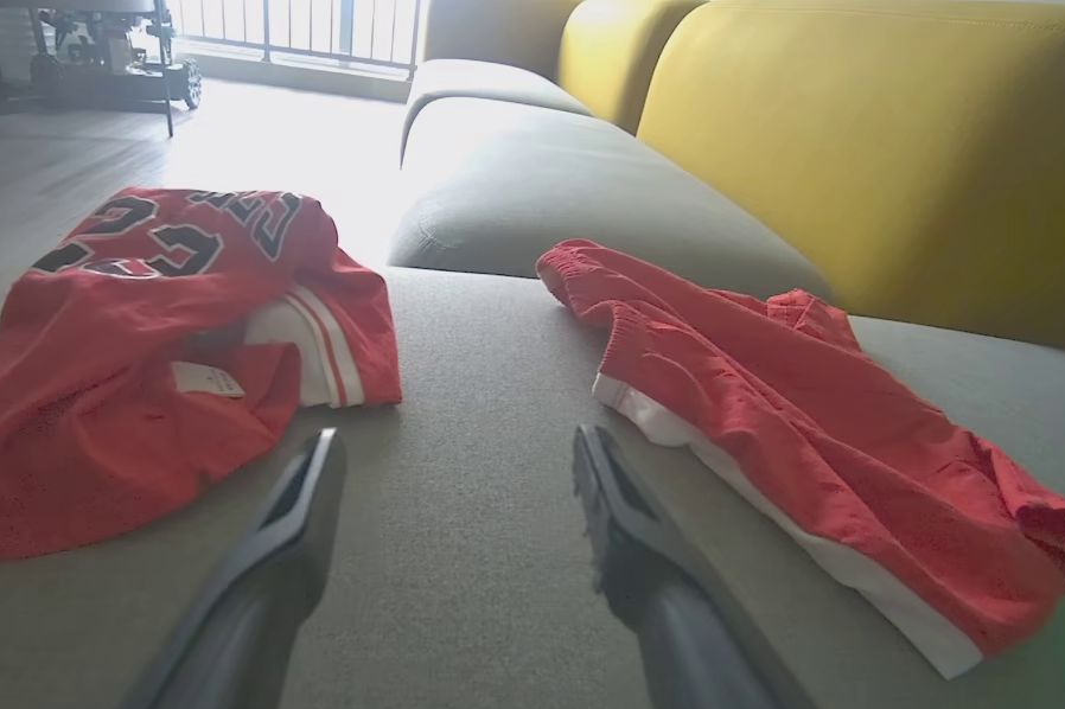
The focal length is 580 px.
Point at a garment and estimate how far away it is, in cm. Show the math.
Pixel: (743, 379)
Edges: (577, 241), (1047, 617)
Apparent size = √((1047 − 577)² + (617 − 241)²) = 602 px
Real size ≈ 31.3 cm
Distance from the camera = focal length × real size / apparent size = 580 × 31.3 / 602 = 30.2 cm
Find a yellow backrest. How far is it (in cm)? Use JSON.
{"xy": [963, 142], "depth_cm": 59.8}
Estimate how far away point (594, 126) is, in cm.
130.6
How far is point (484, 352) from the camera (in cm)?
36.4
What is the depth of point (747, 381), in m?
0.306
